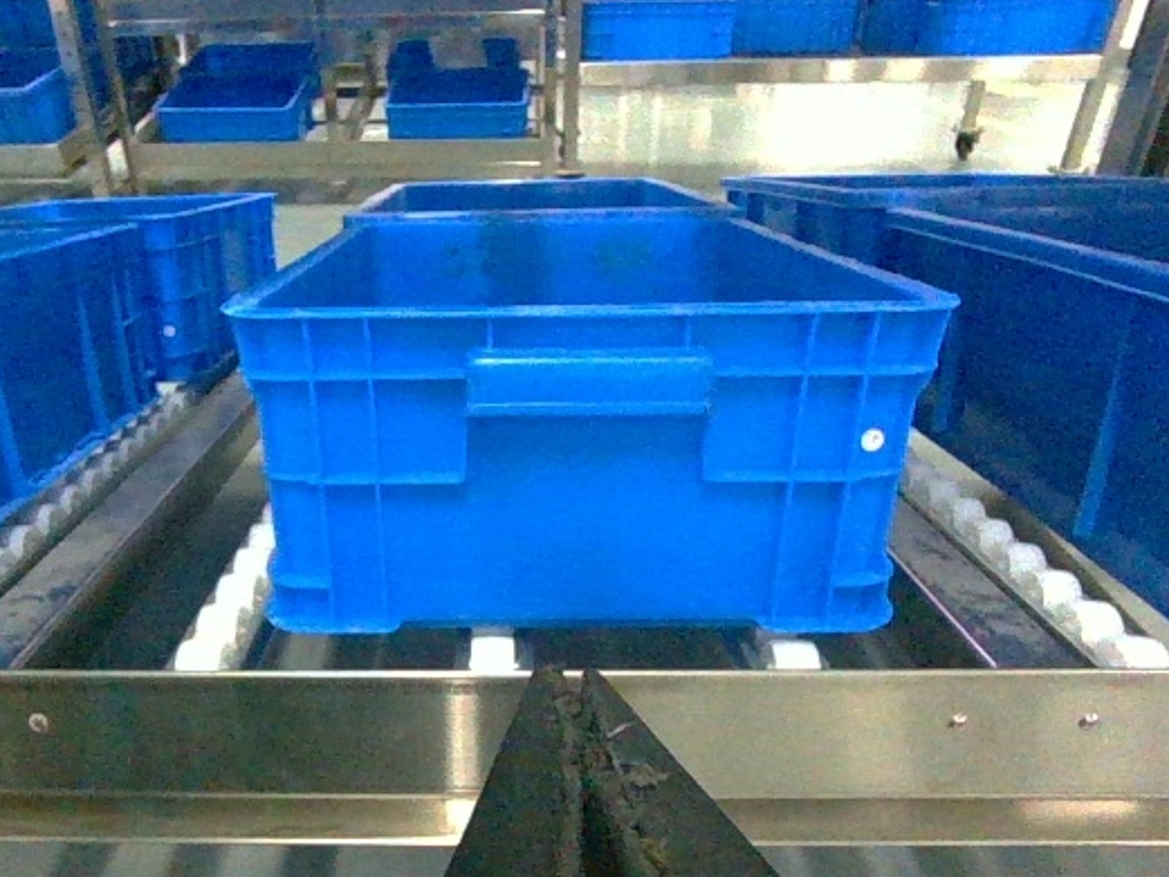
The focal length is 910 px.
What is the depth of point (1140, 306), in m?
0.48
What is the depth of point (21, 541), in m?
0.59
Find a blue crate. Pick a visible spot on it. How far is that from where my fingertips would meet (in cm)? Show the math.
Where the fingertips would meet: pixel (547, 728), depth: about 10.1 cm
Blue crate: pixel (588, 418), depth: about 39.9 cm
Ahead = object depth - fingertip depth = 39.9 - 10.1 = 29.8 cm
Right of the fingertips: about 4.5 cm
Down from the fingertips: about -7.0 cm
Straight-line distance = sqrt(ahead^2 + right^2 + down^2) = sqrt(29.8^2 + 4.5^2 + (-7.0)^2) = 30.9 cm
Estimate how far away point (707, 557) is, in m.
0.43
